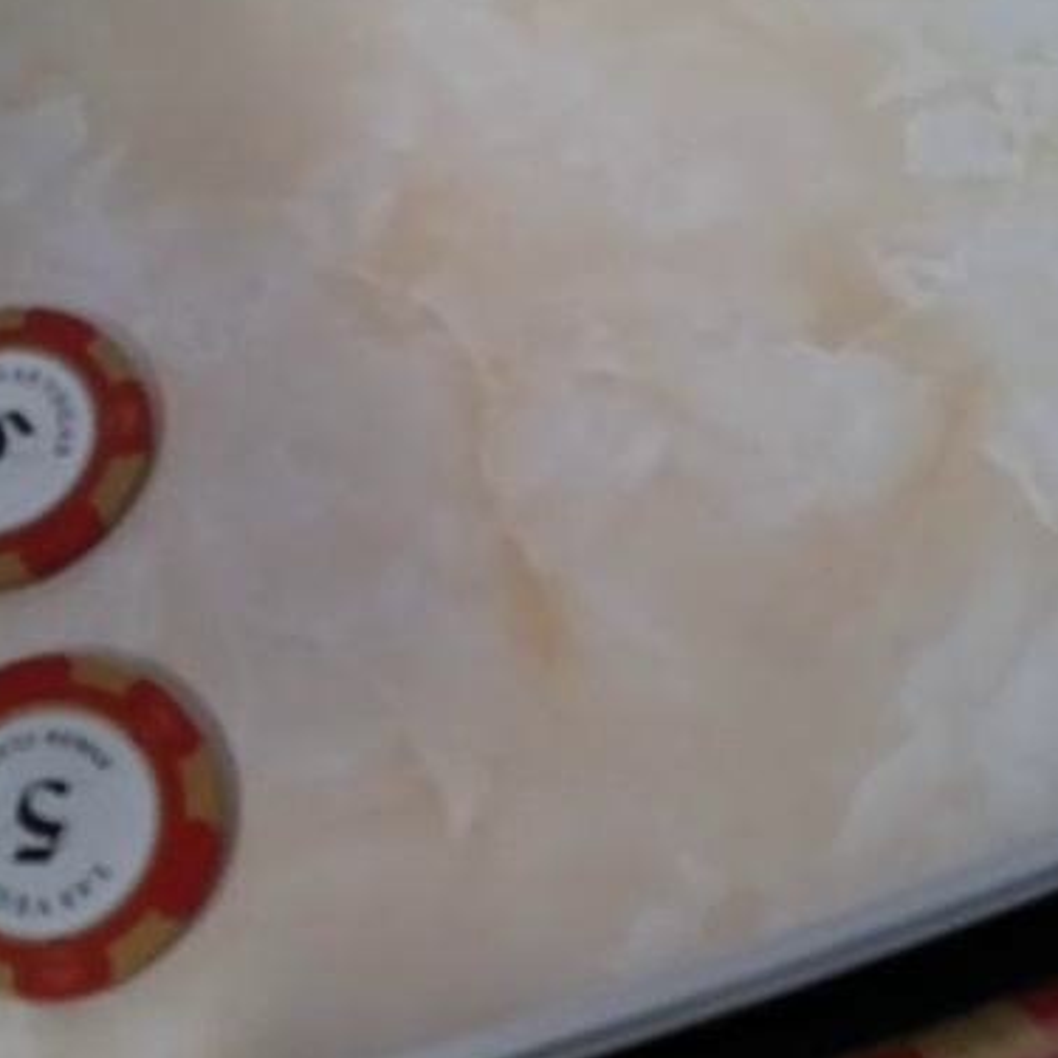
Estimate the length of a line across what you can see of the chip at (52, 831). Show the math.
True size ~ 3.9 cm
Edges: (29, 998), (78, 657)
Apparent size = sqrt((78 - 29)**2 + (998 - 657)**2) = 345 px
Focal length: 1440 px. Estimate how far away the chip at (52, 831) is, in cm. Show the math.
Distance from the camera = focal length * true size / apparent size = 1440 * 3.9 / 345 = 16.3 cm
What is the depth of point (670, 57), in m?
0.20
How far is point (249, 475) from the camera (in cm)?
17.6
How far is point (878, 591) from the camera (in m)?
0.16
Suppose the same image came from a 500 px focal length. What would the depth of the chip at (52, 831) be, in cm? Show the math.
Distance from the camera = focal length * true size / apparent size = 500 * 3.9 / 345 = 5.7 cm
